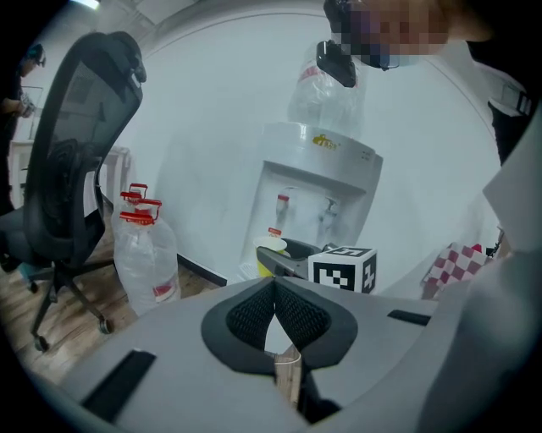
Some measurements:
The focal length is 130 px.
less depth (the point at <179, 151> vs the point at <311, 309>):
The point at <311, 309>
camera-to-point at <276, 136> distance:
10 inches
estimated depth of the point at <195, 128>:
23 inches
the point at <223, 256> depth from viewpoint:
27 inches
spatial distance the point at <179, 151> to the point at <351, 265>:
37 inches
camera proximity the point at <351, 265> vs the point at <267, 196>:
The point at <351, 265>
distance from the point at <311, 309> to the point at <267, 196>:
10 inches
